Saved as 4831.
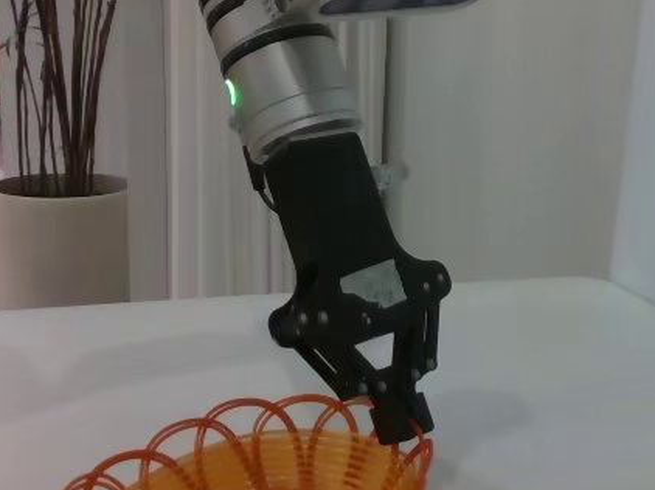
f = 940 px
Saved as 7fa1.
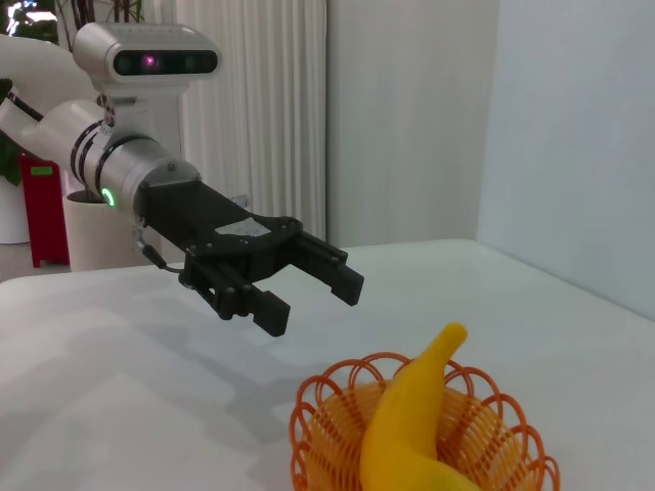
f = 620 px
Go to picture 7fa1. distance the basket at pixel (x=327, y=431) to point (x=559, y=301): 0.4 m.
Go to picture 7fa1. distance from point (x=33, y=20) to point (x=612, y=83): 3.6 m.
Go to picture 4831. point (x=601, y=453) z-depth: 0.5 m.
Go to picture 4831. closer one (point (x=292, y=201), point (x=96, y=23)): Point (x=292, y=201).
